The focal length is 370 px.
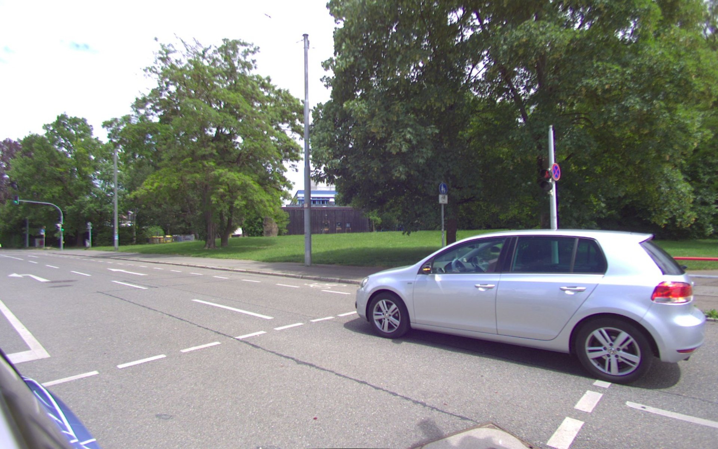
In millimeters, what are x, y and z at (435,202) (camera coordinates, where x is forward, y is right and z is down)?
(14240, 3111, -782)

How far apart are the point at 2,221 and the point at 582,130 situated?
249 feet

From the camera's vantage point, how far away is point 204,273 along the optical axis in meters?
14.8

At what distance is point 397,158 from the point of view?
11.5 meters

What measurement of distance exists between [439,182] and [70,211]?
57653 millimetres

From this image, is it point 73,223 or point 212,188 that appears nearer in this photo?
point 212,188

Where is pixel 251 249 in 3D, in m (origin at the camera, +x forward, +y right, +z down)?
(28.60, -7.82, 1.97)

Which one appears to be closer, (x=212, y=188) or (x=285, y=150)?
(x=212, y=188)

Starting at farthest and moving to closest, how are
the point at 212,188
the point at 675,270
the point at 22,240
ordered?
1. the point at 22,240
2. the point at 212,188
3. the point at 675,270

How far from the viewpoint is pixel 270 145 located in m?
25.8

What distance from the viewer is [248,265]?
17.5 meters

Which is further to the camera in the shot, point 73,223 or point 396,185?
point 73,223

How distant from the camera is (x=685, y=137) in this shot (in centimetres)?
997

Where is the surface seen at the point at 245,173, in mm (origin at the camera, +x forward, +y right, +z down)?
(26309, -7634, -3445)

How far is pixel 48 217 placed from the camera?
53423 millimetres

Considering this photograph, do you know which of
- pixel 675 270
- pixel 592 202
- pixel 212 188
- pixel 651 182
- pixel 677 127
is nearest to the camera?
pixel 675 270

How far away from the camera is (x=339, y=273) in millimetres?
13101

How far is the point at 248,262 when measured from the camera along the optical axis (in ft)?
64.0

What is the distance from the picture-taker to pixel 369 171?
13.9 meters

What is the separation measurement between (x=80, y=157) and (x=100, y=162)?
8.18ft

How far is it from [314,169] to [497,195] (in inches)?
291

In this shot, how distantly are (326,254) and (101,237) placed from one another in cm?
5076

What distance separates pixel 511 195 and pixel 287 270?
8970mm
